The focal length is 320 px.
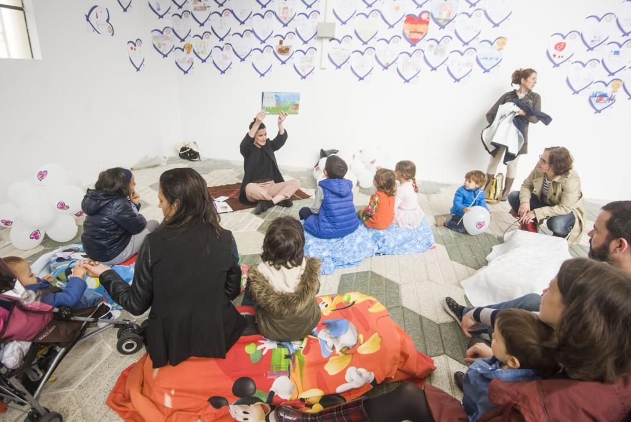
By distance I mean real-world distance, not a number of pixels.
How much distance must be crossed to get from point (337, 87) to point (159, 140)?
3186 mm

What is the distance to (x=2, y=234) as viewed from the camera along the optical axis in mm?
3209

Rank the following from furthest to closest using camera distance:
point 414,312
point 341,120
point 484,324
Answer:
1. point 341,120
2. point 414,312
3. point 484,324

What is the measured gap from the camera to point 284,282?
1.62 m

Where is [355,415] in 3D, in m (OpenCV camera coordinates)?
(0.18, 0.90, 1.42)

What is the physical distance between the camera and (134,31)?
188 inches

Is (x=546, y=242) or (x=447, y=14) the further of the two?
(x=447, y=14)

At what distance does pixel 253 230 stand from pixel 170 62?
3731 mm

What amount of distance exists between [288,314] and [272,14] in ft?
15.7

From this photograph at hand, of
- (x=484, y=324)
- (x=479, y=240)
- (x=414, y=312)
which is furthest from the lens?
(x=479, y=240)

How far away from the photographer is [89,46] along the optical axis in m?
4.09

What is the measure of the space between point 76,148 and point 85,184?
0.49 m

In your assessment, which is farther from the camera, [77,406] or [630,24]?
[630,24]

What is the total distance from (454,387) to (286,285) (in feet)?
3.82

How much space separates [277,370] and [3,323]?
1215 millimetres

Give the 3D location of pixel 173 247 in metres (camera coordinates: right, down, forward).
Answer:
(-0.62, 0.16, 1.40)

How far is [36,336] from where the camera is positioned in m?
1.55

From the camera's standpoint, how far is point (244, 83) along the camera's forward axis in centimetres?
537

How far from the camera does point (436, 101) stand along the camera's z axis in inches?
193

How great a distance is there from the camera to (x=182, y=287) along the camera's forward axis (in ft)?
4.69

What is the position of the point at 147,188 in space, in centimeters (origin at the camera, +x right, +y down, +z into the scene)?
(-233, -32, 448)

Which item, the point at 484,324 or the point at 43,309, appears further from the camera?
the point at 484,324

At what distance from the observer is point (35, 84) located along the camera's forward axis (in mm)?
3494
